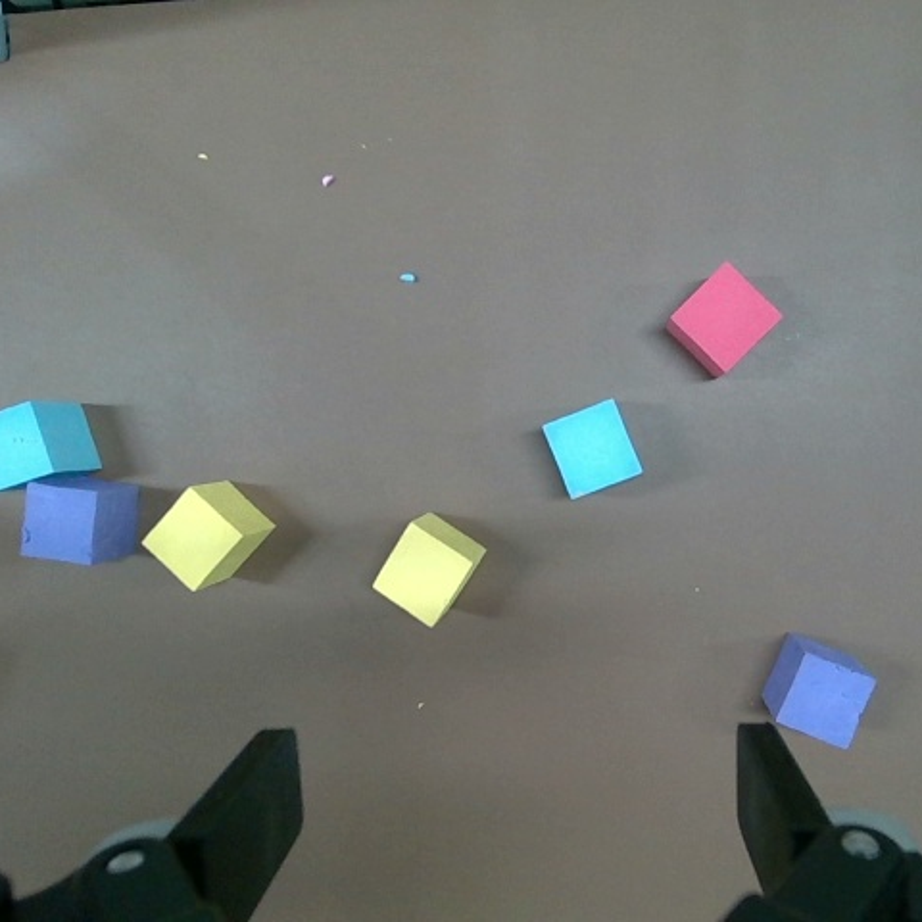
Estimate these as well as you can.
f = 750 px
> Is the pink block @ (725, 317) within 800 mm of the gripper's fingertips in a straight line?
yes
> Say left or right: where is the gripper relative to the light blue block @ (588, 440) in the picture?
left
